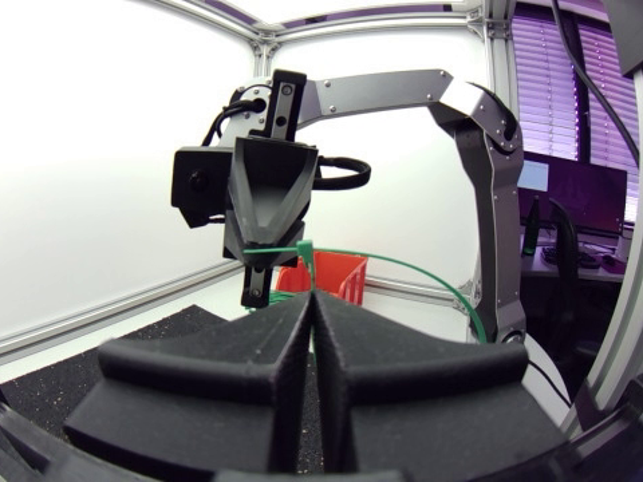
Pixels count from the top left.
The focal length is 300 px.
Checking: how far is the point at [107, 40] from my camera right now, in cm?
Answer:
42.2 centimeters.
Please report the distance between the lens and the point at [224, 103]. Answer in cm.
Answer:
79.7 centimeters.
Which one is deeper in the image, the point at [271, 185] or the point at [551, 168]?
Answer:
The point at [551, 168].
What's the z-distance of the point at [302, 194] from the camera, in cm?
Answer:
15.3 centimeters.
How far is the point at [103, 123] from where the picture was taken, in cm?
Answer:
48.8 centimeters.
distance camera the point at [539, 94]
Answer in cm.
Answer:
176.3 centimeters.
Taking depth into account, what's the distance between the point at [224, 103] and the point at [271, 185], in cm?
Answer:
77.7 centimeters.
